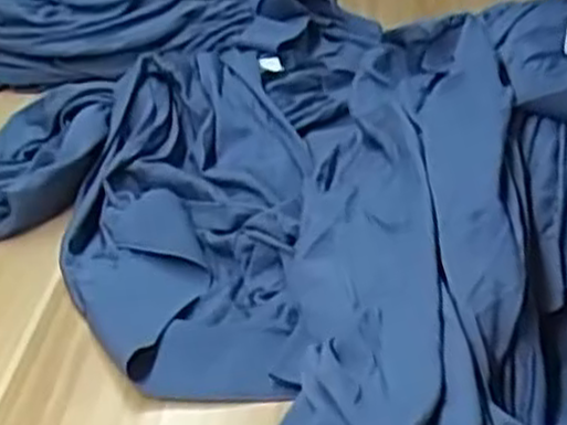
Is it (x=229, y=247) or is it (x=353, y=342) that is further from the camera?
(x=229, y=247)

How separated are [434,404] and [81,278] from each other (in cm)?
36.4

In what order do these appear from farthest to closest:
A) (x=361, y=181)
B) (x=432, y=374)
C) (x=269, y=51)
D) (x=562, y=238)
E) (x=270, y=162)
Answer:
1. (x=269, y=51)
2. (x=270, y=162)
3. (x=361, y=181)
4. (x=562, y=238)
5. (x=432, y=374)

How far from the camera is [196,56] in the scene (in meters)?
1.03

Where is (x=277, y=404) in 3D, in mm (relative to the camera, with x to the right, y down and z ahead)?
(-5, 150, 685)

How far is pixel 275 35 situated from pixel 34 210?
0.38 metres

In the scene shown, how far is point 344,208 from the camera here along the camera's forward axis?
73.9 cm

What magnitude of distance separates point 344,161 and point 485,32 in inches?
7.10

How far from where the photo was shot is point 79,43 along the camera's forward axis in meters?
1.11

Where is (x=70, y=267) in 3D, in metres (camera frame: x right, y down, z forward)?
(-0.202, 0.052, 0.816)

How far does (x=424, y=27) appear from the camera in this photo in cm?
84.4

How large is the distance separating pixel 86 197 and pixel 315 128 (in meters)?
0.28

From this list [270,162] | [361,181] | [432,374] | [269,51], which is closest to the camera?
[432,374]

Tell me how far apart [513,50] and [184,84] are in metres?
0.35

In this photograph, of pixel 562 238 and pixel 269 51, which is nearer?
pixel 562 238

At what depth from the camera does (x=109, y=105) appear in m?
0.93

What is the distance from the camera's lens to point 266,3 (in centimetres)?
111.6

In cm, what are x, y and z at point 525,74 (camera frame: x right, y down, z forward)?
(20.9, -12.0, 76.8)

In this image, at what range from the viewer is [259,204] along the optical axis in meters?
0.84

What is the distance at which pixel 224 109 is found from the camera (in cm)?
96.5

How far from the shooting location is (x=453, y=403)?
584mm

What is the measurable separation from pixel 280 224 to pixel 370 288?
0.485 ft
